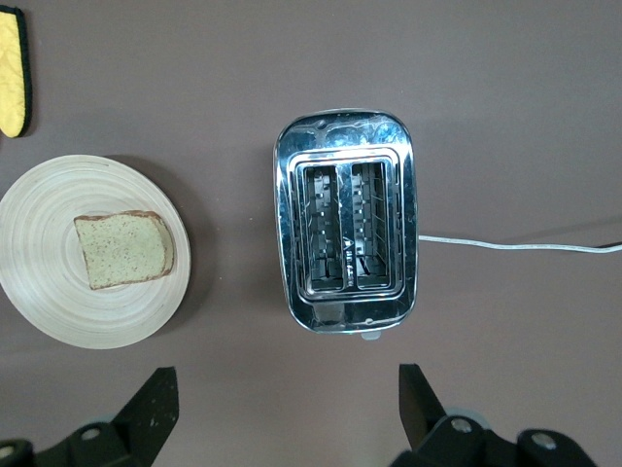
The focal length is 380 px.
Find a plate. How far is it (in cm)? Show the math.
Position in the image: (44, 281)
Endpoints: (95, 156), (95, 347)
Size in the image = 347 - 156 = 191 px
Physical size: about 30.4 cm
Depth = focal length * physical size / size in the image = 380 * 30.4 / 191 = 60.5 cm
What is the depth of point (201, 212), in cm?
59.5
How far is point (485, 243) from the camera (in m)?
0.59
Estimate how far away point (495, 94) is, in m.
0.56
